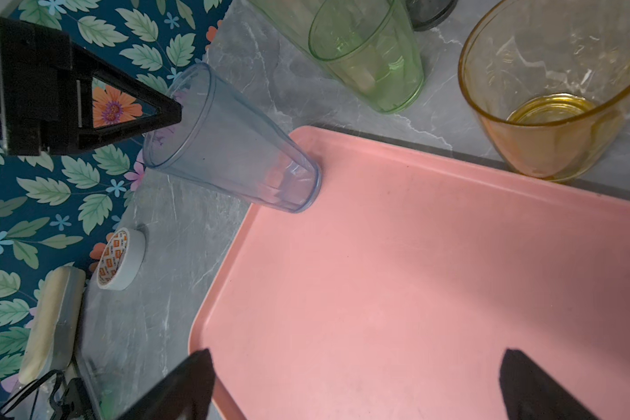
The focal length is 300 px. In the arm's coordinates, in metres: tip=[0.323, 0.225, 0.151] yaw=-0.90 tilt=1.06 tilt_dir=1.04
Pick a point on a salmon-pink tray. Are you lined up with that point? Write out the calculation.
Salmon-pink tray: at (443, 261)
Where the gripper would land if it went straight down: (461, 363)
Offset right in the picture ≈ -0.001 m
Offset up in the picture ≈ 0.062 m
Picture right, in the arm's axes = (cos(yaw), sin(yaw)) = (cos(-0.90), sin(-0.90)) = (0.622, -0.783)
Picture up, in the arm's axes = (-sin(yaw), cos(yaw)) = (0.783, 0.622)
Move = offset right * picture right + offset up * picture up = -0.001 * (0.622, -0.783) + 0.062 * (0.783, 0.622) = (0.048, 0.039) m
Target = tip + move = (0.323, 0.225) + (0.048, 0.039) = (0.371, 0.264) m
Distance to move = sqrt(0.048^2 + 0.039^2) = 0.062 m
Lined up (within 0.02 m)? 0.062 >= 0.02, so no
